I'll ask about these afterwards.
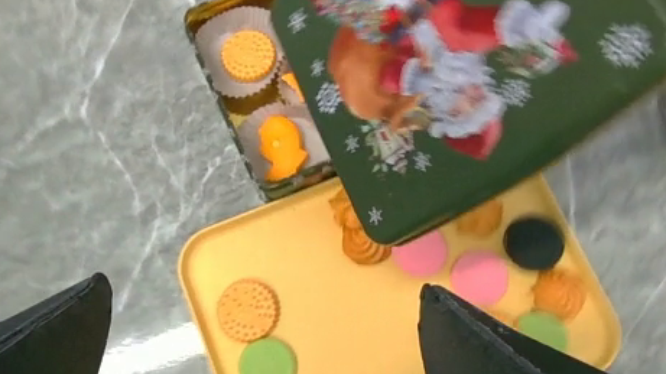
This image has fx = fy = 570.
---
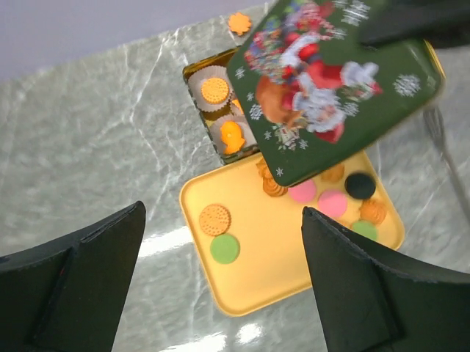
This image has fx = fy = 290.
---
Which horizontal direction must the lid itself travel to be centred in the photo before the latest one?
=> left
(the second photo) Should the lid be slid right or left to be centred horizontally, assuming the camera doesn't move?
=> left
